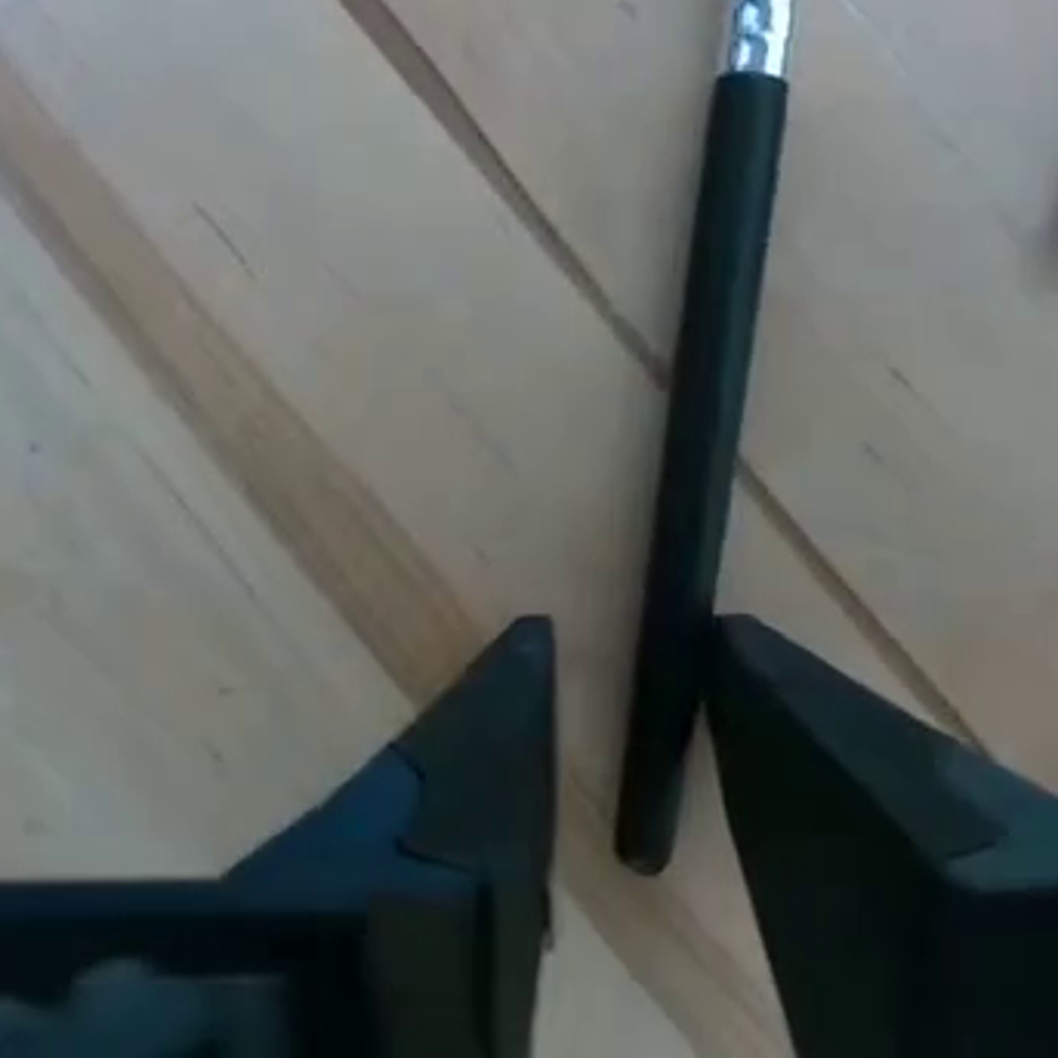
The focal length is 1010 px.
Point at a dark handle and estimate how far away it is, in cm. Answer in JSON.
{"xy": [744, 112], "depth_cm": 9.3}
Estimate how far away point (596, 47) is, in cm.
9.5
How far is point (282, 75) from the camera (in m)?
0.10
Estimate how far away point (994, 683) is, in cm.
9.7
